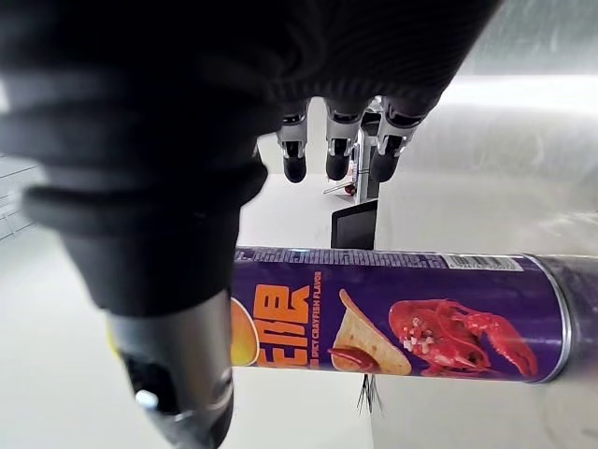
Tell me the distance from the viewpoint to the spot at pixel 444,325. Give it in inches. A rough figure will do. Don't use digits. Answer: five inches
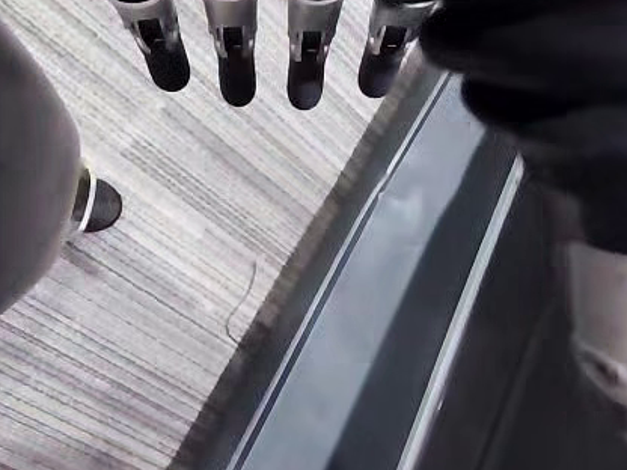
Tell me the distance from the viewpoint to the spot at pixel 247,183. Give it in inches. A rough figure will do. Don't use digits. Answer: twenty-four inches
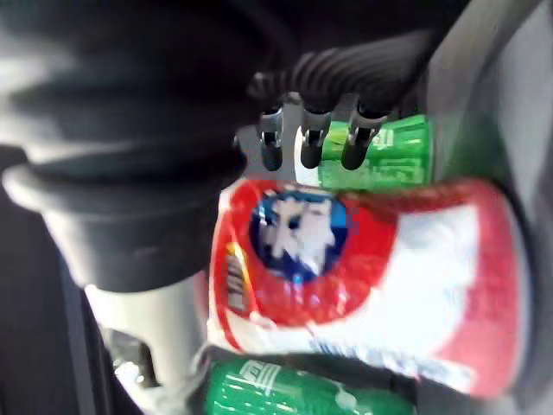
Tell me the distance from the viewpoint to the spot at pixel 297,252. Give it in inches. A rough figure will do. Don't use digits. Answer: three inches
